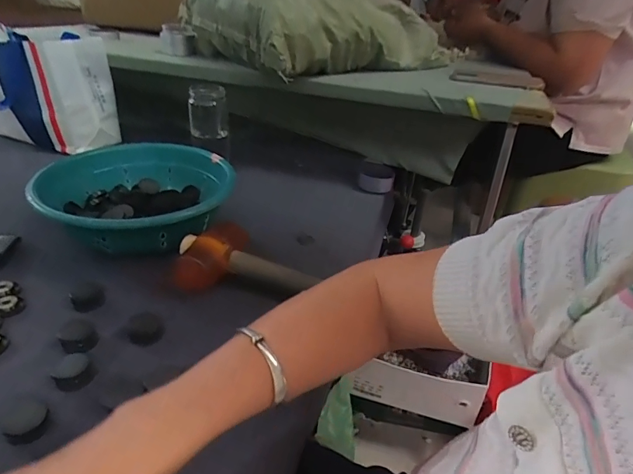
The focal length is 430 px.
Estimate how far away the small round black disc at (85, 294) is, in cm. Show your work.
Edges: (69, 296), (105, 297)
Real size ≈ 4.2 cm
Size in the image = √((105 − 69)² + (297 − 296)²) = 36 px
Distance from the camera = focal length × real size ÷ size in the image = 430 × 4.2 ÷ 36 = 50.2 cm
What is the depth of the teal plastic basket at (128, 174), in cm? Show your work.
Edges: (25, 188), (233, 187)
Real size ≈ 30.4 cm
Size in the image = √((233 − 25)² + (188 − 187)²) = 208 px
Distance from the camera = focal length × real size ÷ size in the image = 430 × 30.4 ÷ 208 = 62.8 cm
